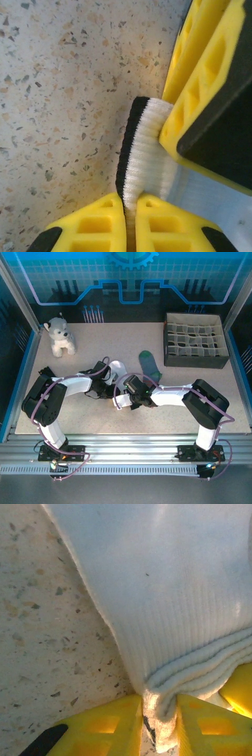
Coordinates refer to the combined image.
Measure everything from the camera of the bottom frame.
the white sock at (172, 583) observed depth: 8.4 cm.
Tool tip up/down in camera frame to the white sock at (172, 583): Up.
fingertip-to-white sock at (172, 583) lateral offset: Right 0.5 cm.
